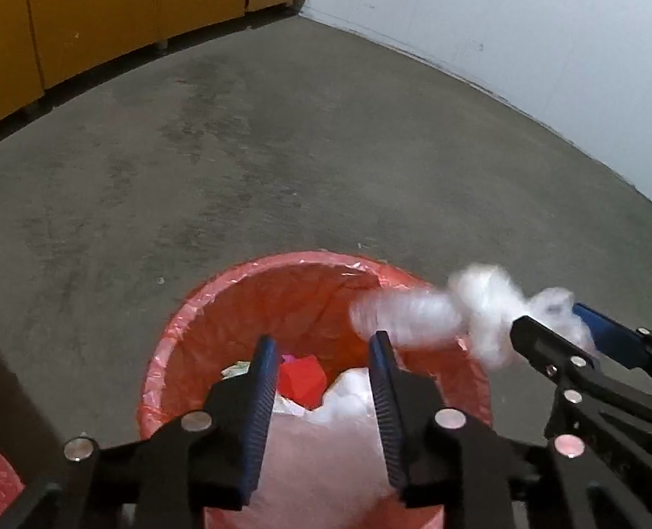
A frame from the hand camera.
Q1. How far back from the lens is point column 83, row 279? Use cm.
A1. Estimated at 60.8 centimetres.

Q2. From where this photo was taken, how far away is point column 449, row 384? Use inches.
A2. 13.3 inches.

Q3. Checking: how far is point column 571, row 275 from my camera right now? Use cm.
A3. Depth: 80.0 centimetres.

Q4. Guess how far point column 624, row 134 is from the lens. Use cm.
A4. Roughly 105.2 centimetres from the viewpoint.

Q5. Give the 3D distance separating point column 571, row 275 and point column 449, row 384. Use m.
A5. Roughly 0.658 metres.

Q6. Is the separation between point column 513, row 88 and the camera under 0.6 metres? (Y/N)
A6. N

